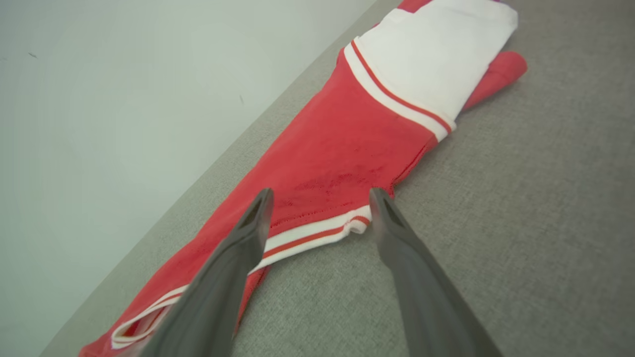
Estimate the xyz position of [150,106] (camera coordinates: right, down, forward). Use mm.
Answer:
(-298, -147, 418)

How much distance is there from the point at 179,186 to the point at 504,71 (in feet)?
1.742

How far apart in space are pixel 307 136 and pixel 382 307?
127 millimetres

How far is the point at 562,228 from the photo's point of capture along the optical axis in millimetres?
107

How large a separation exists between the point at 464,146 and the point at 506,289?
8.6cm

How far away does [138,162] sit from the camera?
434mm

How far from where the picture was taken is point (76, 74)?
34.8 cm

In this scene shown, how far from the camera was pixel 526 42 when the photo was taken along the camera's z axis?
0.573 ft

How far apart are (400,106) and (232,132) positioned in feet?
1.396

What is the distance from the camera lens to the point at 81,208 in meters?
0.403

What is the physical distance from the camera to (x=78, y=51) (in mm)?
342

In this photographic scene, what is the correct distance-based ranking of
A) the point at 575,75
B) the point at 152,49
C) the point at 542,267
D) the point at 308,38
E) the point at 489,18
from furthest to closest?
the point at 308,38 > the point at 152,49 > the point at 489,18 > the point at 575,75 > the point at 542,267

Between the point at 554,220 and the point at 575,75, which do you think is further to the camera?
the point at 575,75

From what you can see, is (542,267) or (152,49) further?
(152,49)

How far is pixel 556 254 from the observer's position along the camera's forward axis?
0.103 meters

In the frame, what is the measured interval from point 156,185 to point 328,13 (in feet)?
1.776

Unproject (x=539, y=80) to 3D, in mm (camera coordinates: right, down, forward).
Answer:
(148, -72, 152)

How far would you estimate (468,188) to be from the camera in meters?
0.135

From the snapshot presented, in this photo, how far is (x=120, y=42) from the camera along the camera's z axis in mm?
367

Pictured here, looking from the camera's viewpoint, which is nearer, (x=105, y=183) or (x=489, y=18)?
(x=489, y=18)

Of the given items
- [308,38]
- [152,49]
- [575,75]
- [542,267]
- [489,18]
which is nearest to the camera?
[542,267]

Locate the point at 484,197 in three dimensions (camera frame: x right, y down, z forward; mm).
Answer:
(91, 5, 129)

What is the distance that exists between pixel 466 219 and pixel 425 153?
0.168 feet
